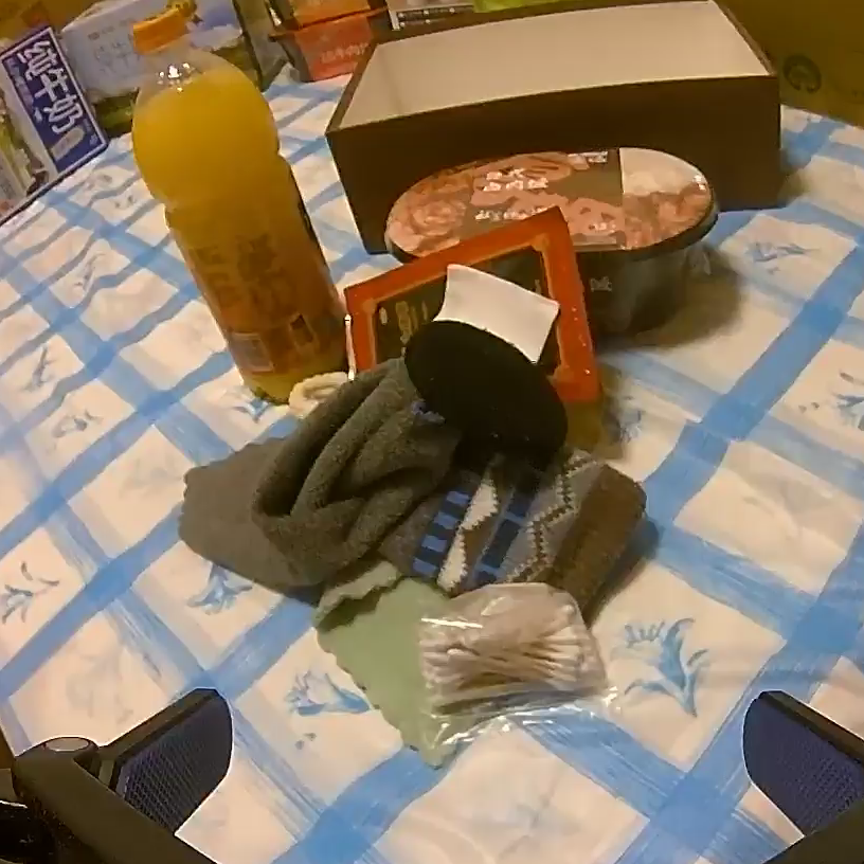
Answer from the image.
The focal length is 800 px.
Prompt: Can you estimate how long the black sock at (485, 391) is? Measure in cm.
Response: around 9.0 cm

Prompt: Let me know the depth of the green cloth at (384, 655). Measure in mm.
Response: About 390 mm from the camera.

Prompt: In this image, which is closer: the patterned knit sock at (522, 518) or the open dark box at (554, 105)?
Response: The patterned knit sock.

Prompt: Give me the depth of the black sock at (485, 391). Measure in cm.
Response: Maybe 37.6 cm.

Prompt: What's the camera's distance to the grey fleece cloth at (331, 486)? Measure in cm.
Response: 39.1 cm.

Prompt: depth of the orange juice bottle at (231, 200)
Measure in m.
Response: It's roughly 0.429 m from the lens.

